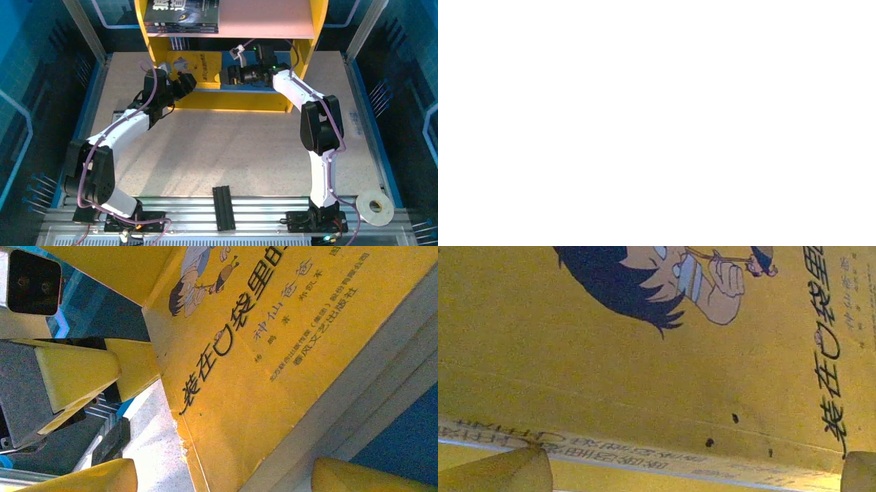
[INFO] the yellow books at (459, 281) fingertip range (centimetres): 6
